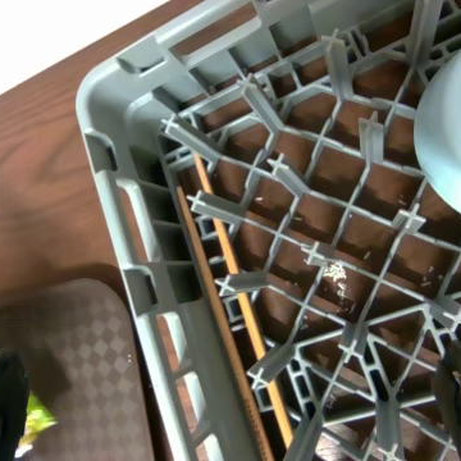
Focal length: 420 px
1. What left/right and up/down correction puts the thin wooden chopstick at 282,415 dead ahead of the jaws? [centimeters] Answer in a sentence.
The alignment correction needed for the thin wooden chopstick at 282,415 in the tool frame is 3.9 cm right and 16.7 cm down.
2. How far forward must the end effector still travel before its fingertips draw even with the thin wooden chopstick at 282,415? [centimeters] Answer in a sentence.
Moving straight along its axis, the tool tip reaches the level of the thin wooden chopstick at 282,415 after 13.7 cm.
